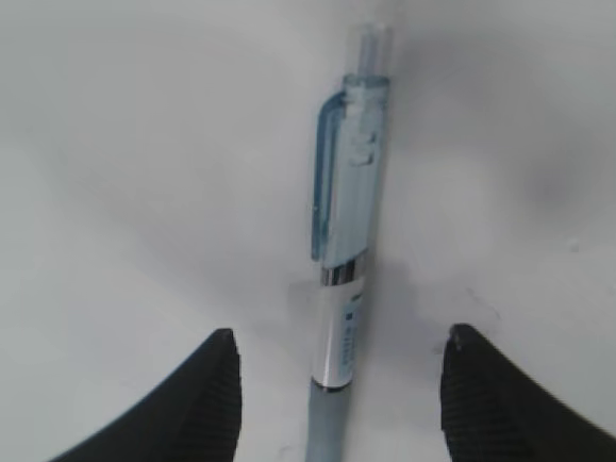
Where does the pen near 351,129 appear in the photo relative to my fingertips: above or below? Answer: Above.
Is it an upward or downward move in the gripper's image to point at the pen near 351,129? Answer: Up.
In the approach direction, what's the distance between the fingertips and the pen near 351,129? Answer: 0.022 m.
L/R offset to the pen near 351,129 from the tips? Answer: Right: 0.004 m.
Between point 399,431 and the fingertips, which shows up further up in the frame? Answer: The fingertips.
